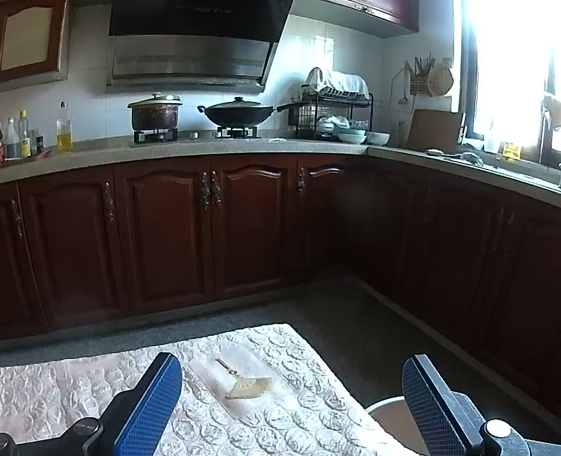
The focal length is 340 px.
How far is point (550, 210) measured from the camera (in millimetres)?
825

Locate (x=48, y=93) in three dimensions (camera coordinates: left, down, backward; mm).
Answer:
(1132, -707, -1308)

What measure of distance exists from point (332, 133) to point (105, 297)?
1412mm

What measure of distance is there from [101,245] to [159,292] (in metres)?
0.321

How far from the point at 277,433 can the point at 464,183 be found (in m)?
1.131

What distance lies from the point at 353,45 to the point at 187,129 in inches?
47.94

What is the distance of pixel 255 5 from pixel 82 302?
5.069 feet

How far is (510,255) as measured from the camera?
0.978 meters

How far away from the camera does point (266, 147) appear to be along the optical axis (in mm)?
1397

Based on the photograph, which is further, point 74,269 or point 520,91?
point 520,91

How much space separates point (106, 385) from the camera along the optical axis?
397mm

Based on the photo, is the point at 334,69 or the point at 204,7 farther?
the point at 334,69

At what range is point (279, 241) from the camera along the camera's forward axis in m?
1.563

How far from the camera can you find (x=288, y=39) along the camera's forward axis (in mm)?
1814

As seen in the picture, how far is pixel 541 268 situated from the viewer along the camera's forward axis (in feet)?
2.841

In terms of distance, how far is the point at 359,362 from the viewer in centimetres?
122.9

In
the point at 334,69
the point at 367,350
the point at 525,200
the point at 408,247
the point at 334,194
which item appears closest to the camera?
the point at 525,200

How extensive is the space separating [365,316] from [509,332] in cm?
71.5

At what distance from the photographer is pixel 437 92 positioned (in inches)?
68.04

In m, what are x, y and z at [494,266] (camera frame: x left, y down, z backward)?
(-0.764, 0.113, -1.046)

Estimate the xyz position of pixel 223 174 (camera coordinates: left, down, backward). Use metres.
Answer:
(0.227, -0.217, -1.348)

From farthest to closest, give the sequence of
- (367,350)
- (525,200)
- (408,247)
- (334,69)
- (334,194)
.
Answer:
(334,69)
(334,194)
(408,247)
(367,350)
(525,200)

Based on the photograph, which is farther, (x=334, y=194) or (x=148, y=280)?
(x=334, y=194)
